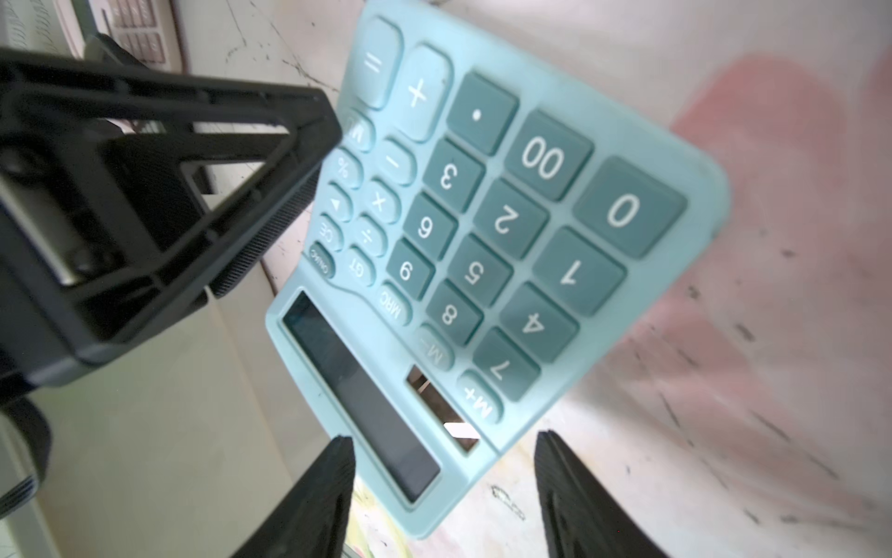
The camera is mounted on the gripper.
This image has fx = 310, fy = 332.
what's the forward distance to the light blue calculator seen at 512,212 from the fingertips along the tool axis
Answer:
~1.8 cm
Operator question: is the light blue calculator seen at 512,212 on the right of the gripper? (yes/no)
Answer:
yes
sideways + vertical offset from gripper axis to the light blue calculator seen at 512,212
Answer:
right: 1.8 cm, up: 6.4 cm
